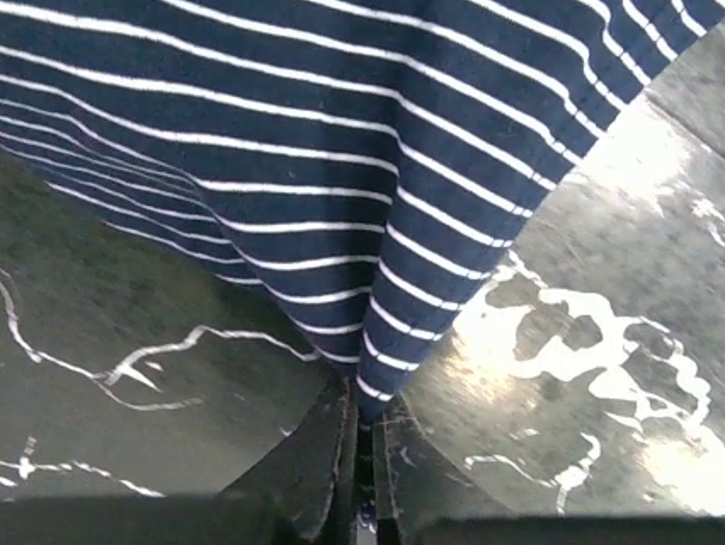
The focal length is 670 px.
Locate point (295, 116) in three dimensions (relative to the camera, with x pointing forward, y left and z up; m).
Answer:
(0.113, 0.011, 0.026)

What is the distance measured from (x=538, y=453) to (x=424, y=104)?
0.095 metres

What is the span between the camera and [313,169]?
0.116m

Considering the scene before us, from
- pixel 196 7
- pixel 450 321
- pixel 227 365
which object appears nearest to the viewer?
pixel 196 7

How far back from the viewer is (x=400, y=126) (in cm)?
11.4

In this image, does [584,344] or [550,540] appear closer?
[550,540]

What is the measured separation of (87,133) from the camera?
0.113m

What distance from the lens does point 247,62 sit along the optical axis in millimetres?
110

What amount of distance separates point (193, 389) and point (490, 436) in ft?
0.235

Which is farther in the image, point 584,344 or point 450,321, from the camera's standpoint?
point 584,344

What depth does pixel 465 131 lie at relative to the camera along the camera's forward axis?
0.112m

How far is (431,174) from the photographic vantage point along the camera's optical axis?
0.114m

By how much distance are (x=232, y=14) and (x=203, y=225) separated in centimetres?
4.0

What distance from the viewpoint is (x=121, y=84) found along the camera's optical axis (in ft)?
0.348

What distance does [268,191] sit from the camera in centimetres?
11.5

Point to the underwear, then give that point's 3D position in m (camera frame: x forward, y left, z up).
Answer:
(344,114), at (0.115, 0.003, 0.027)

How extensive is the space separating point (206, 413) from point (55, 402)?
0.034 m

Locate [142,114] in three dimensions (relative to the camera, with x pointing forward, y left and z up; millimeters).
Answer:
(108, 35, 25)
